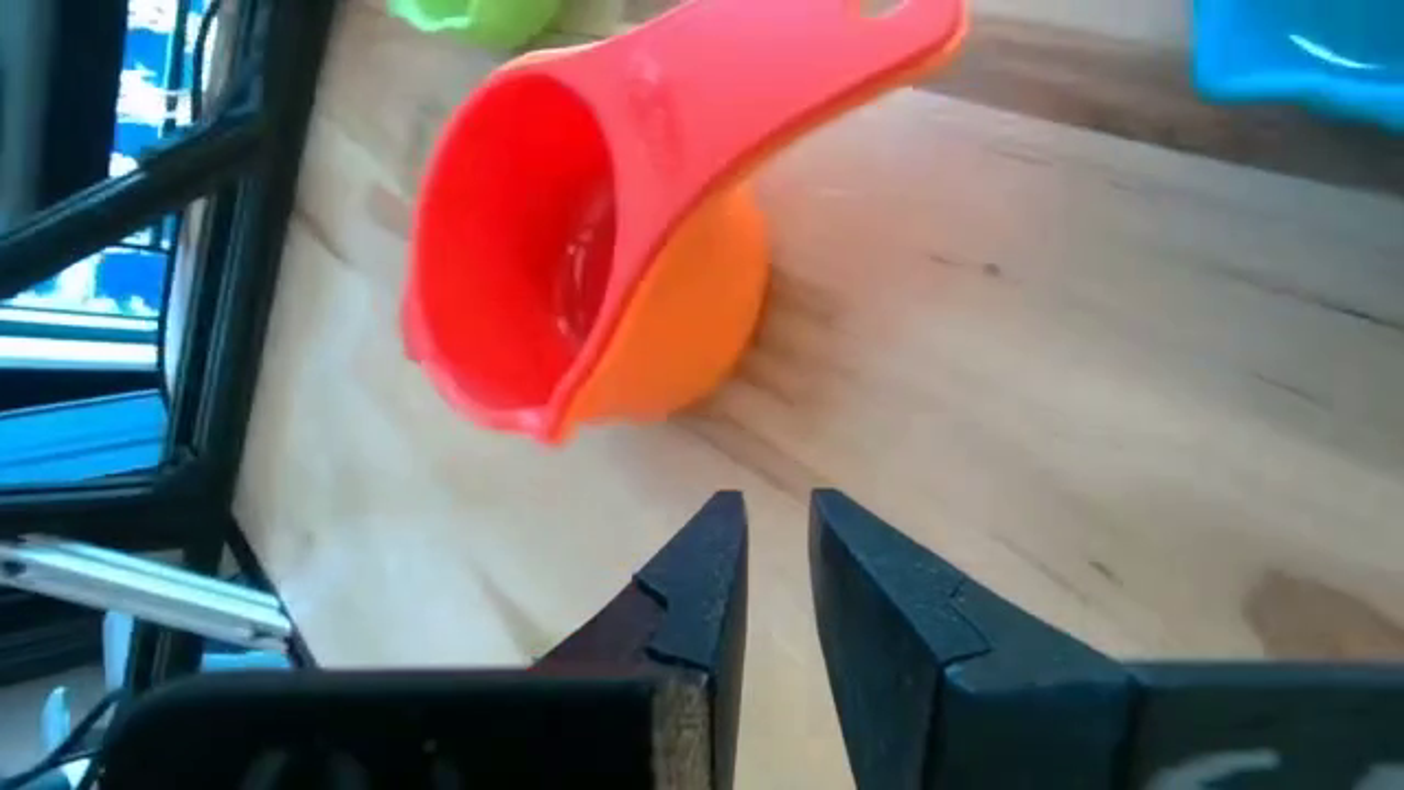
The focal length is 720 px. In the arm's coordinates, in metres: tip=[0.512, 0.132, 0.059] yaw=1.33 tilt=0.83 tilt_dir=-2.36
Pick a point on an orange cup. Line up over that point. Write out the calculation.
Orange cup: at (700, 330)
Where the gripper would land: (951, 493)
Offset right in the image ≈ -0.044 m
Offset up in the image ≈ 0.036 m
Image right, in the arm's axes = (cos(yaw), sin(yaw)) = (cos(1.33), sin(1.33)) = (0.238, 0.971)
Image up, in the arm's axes = (-sin(yaw), cos(yaw)) = (-0.971, 0.238)
Move = offset right × image right + offset up × image up = -0.044 × (0.238, 0.971) + 0.036 × (-0.971, 0.238) = (-0.045, -0.034) m
Goal = tip + move = (0.512, 0.132) + (-0.045, -0.034) = (0.467, 0.098) m
Distance to move = √((-0.045)² + (-0.034)²) = 0.056 m
Lined up before moving (within 0.02 m)? 0.056 ≥ 0.02, so no
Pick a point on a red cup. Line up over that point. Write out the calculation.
Red cup: at (549, 242)
Where the gripper would land: (951, 493)
Offset right in the image ≈ -0.099 m
Offset up in the image ≈ 0.064 m
Image right, in the arm's axes = (cos(yaw), sin(yaw)) = (cos(1.33), sin(1.33)) = (0.238, 0.971)
Image up, in the arm's axes = (-sin(yaw), cos(yaw)) = (-0.971, 0.238)
Move = offset right × image right + offset up × image up = -0.099 × (0.238, 0.971) + 0.064 × (-0.971, 0.238) = (-0.086, -0.081) m
Goal = tip + move = (0.512, 0.132) + (-0.086, -0.081) = (0.426, 0.051) m
Distance to move = √((-0.086)² + (-0.081)²) = 0.118 m
Lined up before moving (within 0.02 m)? 0.118 ≥ 0.02, so no
